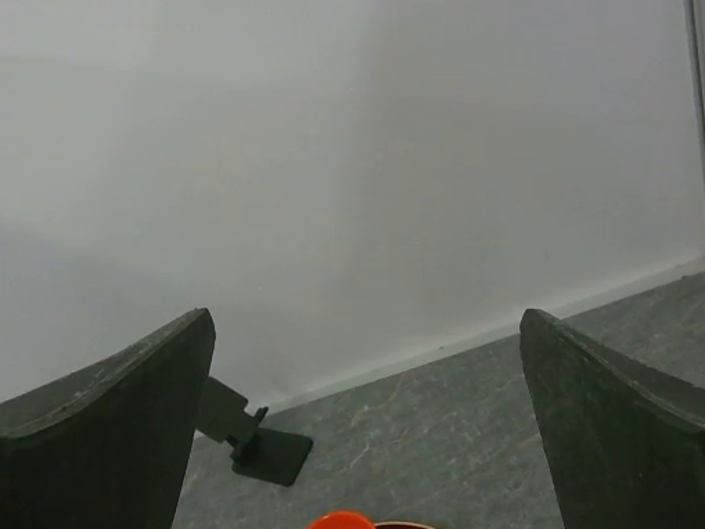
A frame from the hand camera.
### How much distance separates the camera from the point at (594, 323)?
Close to 69.4 cm.

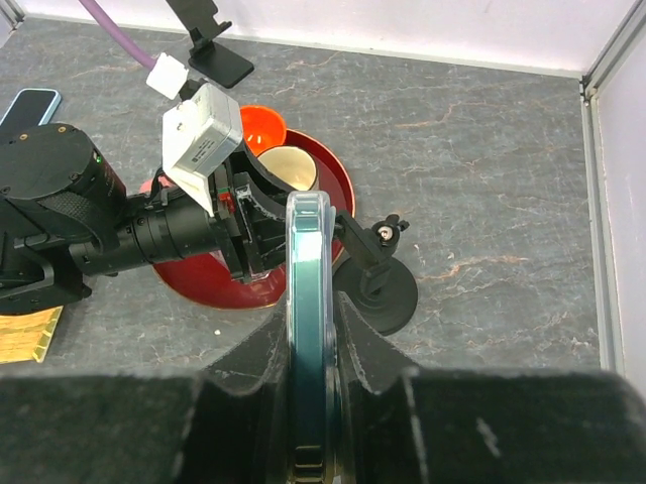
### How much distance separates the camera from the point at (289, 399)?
Close to 9.1 cm.

